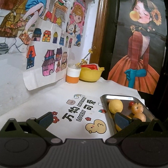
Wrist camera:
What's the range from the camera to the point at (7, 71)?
0.208 m
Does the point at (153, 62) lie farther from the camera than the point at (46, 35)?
Yes
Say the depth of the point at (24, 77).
0.277 m
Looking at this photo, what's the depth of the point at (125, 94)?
0.555 m
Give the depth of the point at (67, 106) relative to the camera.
0.341 m
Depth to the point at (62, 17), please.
0.372 m
